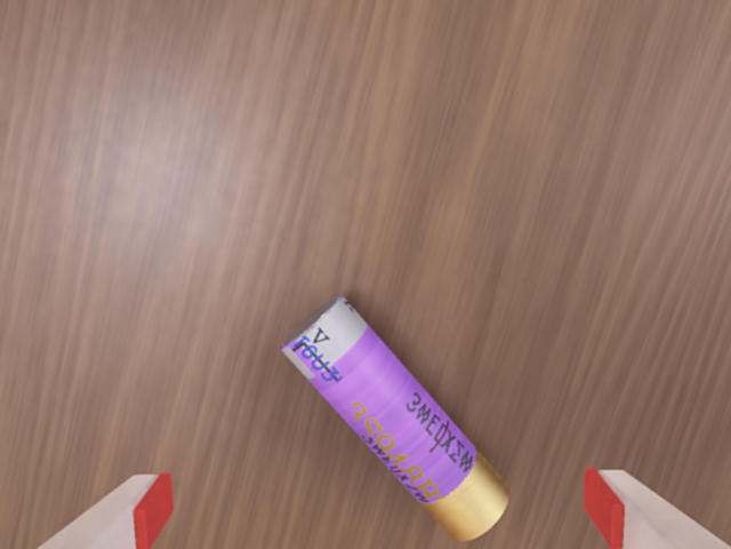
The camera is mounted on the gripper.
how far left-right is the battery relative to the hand 0.005 meters right, more or less.
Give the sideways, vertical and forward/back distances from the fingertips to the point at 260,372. Head 0.032 meters left, 0.013 meters up and 0.041 meters forward.
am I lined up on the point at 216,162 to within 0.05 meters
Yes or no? No.
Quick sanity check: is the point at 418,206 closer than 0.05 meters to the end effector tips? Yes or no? No.
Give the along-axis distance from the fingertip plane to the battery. Still 0.022 meters.
